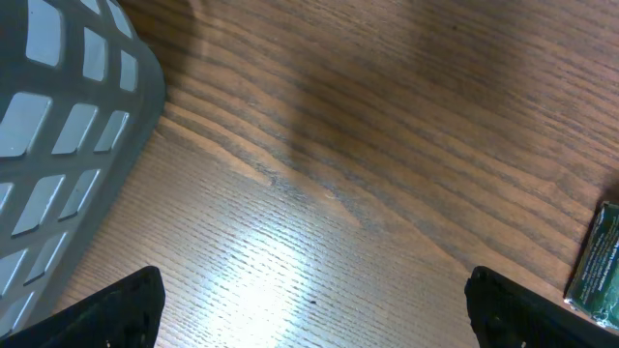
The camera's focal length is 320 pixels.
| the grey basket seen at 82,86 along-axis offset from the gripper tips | 53 mm. |
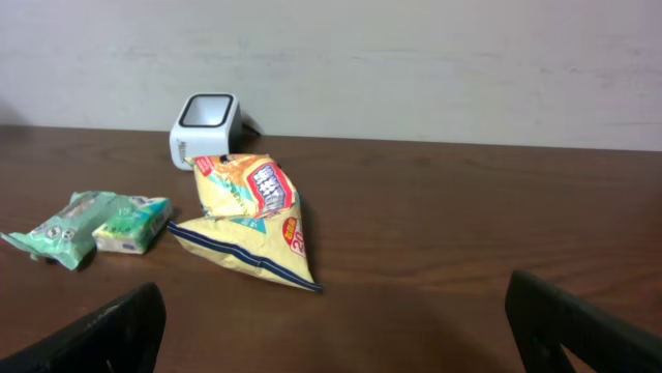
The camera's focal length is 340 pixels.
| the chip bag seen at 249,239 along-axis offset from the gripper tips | 160 mm. |
